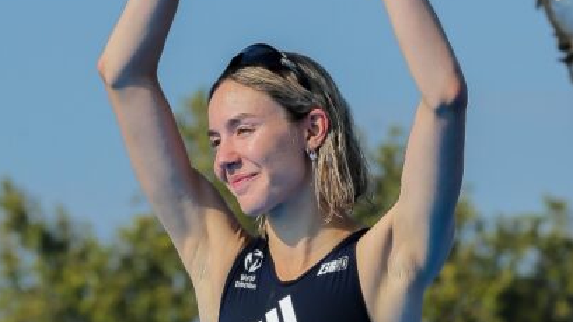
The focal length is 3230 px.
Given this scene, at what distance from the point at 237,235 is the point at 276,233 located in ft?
0.59

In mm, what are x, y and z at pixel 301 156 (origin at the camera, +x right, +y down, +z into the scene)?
(39, -12, 8078)

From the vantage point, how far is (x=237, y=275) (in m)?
8.21

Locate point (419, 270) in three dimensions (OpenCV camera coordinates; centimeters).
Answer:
(32, 27, 785)

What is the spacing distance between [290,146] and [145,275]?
166ft

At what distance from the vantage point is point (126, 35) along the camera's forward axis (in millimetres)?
8221

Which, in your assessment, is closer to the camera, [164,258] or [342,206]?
[342,206]

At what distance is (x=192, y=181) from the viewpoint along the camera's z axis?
8346 mm

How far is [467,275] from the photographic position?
192 ft

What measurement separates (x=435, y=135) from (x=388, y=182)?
1975 inches

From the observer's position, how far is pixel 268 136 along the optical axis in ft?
26.4

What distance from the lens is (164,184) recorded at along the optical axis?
8.34 m

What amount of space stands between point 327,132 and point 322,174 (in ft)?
0.35

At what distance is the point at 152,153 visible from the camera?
830cm

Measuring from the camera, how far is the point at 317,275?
8001 mm

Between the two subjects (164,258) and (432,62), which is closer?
(432,62)

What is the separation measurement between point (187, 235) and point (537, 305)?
52398 mm

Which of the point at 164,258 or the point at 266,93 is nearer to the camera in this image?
the point at 266,93

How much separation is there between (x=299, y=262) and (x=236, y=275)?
19 cm

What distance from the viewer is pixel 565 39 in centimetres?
1568

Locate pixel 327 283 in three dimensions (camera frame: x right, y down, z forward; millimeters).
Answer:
(100, 302, 7962)
